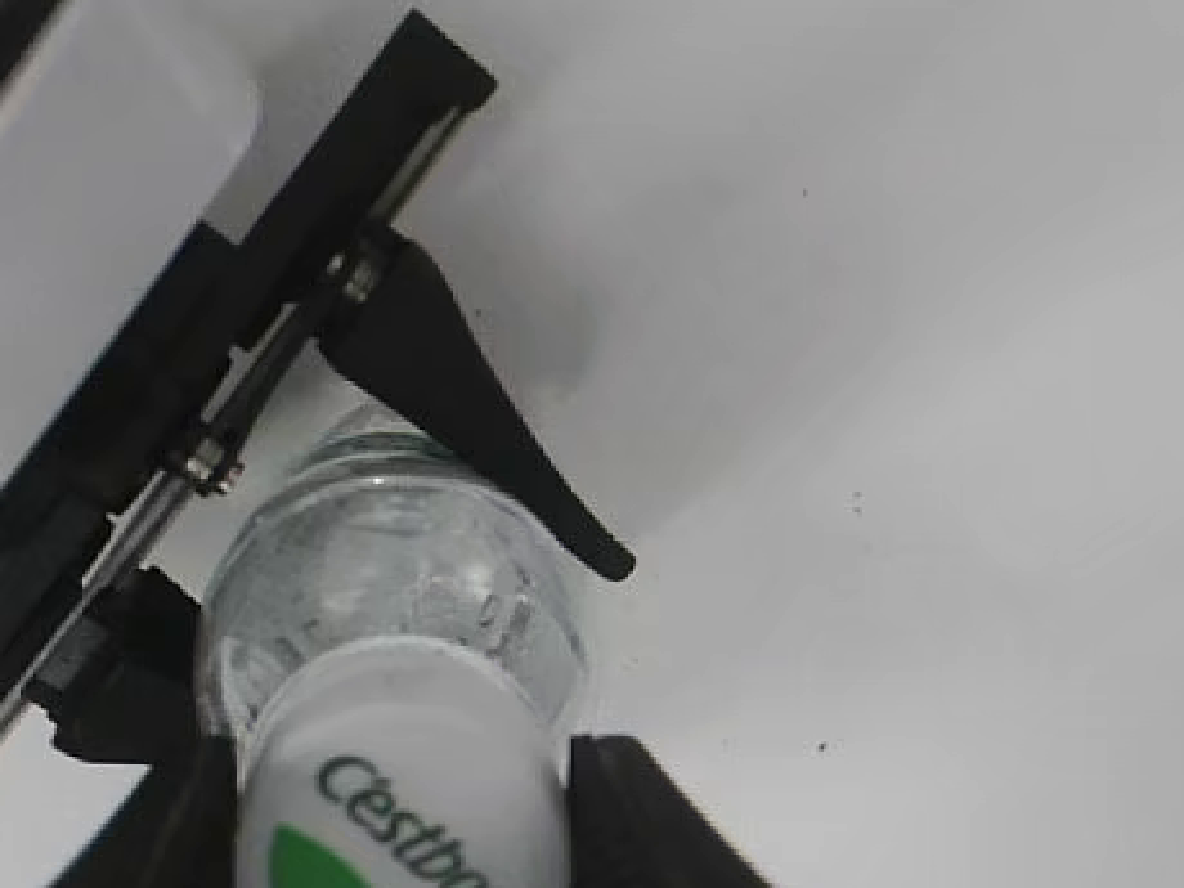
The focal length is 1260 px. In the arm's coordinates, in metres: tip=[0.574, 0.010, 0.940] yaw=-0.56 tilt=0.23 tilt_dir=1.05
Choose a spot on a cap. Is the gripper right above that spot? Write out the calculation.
Cap: at (405, 866)
Spot straight below the gripper: (405, 832)
Offset right in the image ≈ 0.000 m
Offset up in the image ≈ 0.000 m
Image right, in the arm's axes = (cos(yaw), sin(yaw)) = (cos(-0.56), sin(-0.56)) = (0.847, -0.531)
Image up, in the arm's axes = (-sin(yaw), cos(yaw)) = (0.531, 0.847)
Move = offset right · image right + offset up · image up = 0.000 · (0.847, -0.531) + 0.000 · (0.531, 0.847) = (0.000, 0.000) m
New position = tip + move = (0.574, 0.010) + (0.000, 0.000) = (0.574, 0.010) m
Distance to move = √(0.000² + 0.000²) = 0.000 m
Lined up (within 0.02 m)? 0.000 < 0.02, so yes
